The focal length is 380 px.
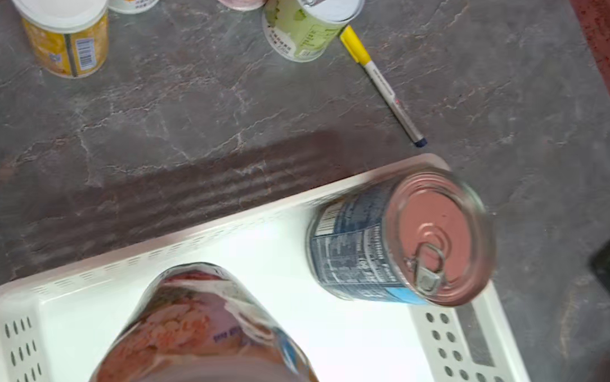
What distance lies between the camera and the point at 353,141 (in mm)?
405

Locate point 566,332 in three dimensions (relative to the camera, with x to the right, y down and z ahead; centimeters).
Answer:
(26.7, 14.1, 47.8)

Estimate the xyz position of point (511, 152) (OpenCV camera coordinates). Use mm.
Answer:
(225, -41, 502)

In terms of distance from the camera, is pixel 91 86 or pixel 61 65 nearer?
pixel 61 65

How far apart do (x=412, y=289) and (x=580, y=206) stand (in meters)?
0.369

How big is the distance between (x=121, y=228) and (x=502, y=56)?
48.7 centimetres

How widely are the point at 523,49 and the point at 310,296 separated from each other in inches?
16.24

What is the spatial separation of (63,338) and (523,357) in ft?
1.440

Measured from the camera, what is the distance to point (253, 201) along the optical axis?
1.118ft

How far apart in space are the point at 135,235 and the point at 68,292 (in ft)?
0.210

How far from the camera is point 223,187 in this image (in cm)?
33.0

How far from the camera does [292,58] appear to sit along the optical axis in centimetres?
38.9

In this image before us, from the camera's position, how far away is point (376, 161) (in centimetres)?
41.3

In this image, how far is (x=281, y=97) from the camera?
0.378 metres

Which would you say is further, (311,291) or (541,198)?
(541,198)

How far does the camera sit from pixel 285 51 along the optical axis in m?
0.382

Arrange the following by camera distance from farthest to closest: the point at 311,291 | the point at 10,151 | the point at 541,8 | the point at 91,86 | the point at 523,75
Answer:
the point at 541,8 → the point at 523,75 → the point at 311,291 → the point at 91,86 → the point at 10,151

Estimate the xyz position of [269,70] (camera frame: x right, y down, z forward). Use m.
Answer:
(-0.038, -0.112, 0.378)

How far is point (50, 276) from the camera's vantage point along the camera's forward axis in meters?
0.189

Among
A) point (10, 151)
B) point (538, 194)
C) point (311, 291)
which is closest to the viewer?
point (10, 151)

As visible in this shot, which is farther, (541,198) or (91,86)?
(541,198)

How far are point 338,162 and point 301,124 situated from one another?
51 mm

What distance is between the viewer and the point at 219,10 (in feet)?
1.200
